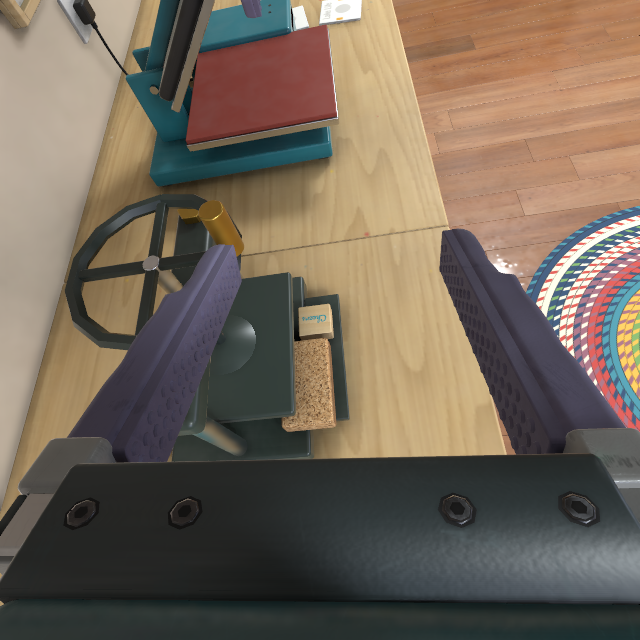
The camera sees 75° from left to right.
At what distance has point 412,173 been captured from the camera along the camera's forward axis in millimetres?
717

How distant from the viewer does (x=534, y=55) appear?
210.4cm

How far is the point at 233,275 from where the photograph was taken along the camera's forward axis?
0.530 ft

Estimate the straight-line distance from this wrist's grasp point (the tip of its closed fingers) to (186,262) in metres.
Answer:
0.228

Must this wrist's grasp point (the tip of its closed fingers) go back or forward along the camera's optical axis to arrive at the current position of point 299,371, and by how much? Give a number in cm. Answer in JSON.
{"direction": "forward", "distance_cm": 35.6}

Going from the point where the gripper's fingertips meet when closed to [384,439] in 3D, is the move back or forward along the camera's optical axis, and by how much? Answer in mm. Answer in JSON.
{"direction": "forward", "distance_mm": 358}

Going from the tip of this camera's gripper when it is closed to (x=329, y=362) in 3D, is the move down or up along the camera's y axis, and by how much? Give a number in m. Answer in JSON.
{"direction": "down", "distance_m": 0.078}

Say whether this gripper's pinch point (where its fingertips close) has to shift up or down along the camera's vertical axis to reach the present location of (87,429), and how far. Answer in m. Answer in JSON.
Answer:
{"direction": "down", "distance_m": 0.048}

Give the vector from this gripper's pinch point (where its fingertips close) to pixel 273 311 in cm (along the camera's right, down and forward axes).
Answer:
(-6.5, 1.4, 36.0)

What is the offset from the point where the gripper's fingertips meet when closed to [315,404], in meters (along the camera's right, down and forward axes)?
(-0.012, 0.126, 0.333)

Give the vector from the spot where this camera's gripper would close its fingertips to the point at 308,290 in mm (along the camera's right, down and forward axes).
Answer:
(-24, -20, 478)

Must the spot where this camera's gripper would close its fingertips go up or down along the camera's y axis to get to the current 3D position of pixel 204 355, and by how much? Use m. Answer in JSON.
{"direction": "down", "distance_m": 0.036}

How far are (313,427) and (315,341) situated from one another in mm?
107

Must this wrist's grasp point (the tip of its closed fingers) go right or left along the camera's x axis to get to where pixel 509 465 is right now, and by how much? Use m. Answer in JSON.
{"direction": "right", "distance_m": 0.020}

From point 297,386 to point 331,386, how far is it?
0.137ft

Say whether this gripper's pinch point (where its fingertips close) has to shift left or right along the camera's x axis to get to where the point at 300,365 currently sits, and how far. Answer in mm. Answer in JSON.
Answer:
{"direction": "left", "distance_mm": 31}

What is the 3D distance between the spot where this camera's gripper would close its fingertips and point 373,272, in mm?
481

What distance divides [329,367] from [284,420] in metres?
0.084

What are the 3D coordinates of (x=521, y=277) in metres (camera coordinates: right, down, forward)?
(0.750, -0.158, 1.562)

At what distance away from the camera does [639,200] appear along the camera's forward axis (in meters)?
1.626
